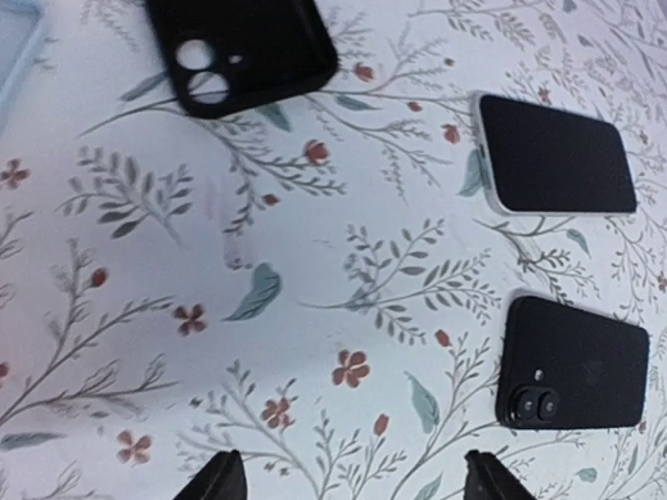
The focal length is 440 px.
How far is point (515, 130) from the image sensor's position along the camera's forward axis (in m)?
0.23

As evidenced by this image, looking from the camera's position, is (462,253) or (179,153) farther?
(462,253)

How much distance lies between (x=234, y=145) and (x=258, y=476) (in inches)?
5.28

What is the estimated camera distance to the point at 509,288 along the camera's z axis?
8.53 inches

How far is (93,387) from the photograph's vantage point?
14.0 centimetres

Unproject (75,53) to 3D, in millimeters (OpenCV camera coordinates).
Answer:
(-112, -84, 155)

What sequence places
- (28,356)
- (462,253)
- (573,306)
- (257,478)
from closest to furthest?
(28,356) < (257,478) < (462,253) < (573,306)

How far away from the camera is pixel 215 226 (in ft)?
0.55

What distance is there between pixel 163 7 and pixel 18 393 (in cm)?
17.2

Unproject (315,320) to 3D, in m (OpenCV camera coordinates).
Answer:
(-0.007, 0.029, 0.176)

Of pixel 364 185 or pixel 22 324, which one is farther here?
pixel 364 185

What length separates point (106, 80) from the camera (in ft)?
0.52

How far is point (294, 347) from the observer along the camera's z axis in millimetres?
171

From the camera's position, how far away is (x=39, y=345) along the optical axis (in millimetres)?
135

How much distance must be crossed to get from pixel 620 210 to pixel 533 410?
0.15 meters

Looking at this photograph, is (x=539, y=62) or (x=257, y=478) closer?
(x=257, y=478)

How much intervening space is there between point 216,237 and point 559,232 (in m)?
0.20

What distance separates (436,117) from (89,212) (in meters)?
0.17

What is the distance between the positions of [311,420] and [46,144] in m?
0.15

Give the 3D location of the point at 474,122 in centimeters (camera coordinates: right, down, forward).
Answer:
(7.8, -7.0, 22.7)

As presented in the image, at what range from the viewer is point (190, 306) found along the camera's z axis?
15.9 centimetres

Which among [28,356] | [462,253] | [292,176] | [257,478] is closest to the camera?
[28,356]

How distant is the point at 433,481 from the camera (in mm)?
183
